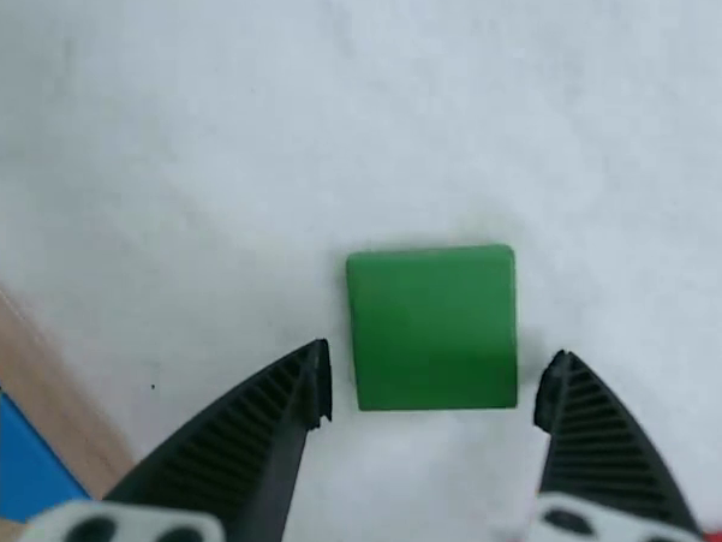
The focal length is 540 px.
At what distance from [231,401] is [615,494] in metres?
0.065

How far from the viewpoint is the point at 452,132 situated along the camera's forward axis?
0.115m

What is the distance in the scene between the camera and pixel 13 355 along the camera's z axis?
0.424ft

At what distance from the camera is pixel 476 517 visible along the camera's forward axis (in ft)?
0.458

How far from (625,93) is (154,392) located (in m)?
0.129

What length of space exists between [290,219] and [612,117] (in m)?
0.072

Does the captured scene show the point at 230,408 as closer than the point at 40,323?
Yes

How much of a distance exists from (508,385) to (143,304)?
0.290 feet

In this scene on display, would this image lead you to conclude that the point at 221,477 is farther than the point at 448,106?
No

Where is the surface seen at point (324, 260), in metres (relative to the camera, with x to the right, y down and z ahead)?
(-0.008, -0.003, 0.125)

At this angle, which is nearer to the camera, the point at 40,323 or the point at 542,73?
the point at 542,73

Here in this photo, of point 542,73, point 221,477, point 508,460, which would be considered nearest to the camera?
point 221,477

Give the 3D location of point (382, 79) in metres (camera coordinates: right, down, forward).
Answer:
(0.005, -0.040, 0.114)

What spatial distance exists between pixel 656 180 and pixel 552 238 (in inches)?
0.94

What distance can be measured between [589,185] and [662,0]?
37mm

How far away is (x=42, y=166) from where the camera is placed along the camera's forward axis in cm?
12.6

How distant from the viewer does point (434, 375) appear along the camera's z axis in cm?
12.1

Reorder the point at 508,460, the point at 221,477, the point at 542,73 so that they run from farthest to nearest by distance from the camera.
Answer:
the point at 508,460
the point at 542,73
the point at 221,477

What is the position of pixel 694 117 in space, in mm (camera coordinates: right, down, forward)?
(68, -31, 110)

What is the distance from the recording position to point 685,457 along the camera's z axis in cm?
13.0

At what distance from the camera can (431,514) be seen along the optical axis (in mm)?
141

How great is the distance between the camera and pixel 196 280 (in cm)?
13.0

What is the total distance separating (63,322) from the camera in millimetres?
136
